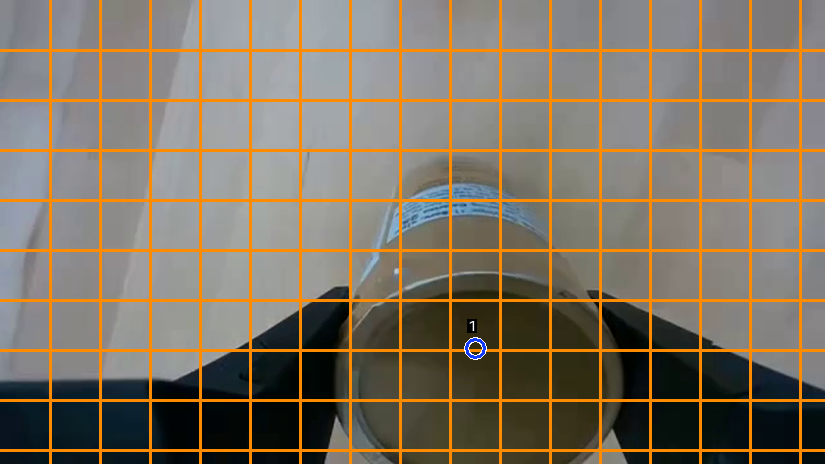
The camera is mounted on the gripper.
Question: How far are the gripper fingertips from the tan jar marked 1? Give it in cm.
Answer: About 2.3 cm

